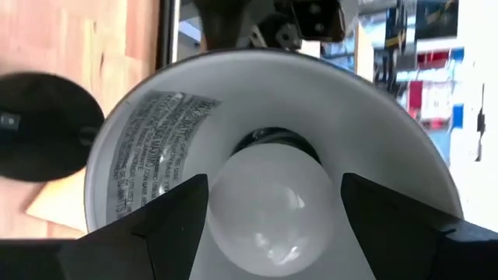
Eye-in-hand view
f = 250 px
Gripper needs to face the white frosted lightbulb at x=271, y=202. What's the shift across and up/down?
0.003 m left; 0.004 m down
